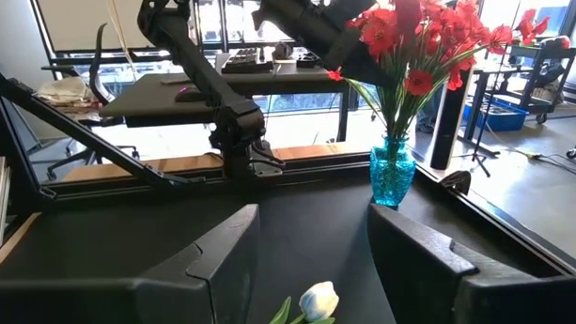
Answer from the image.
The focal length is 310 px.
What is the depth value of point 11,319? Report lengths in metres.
The depth is 0.035 m.
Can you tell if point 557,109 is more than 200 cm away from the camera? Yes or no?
Yes.
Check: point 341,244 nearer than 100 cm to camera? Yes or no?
Yes.
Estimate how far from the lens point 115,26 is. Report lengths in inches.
It's roughly 98.2 in from the lens.
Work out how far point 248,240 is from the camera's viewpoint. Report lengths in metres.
Roughly 0.086 m from the viewpoint.
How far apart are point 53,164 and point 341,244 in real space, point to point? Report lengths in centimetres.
About 278.6 cm.
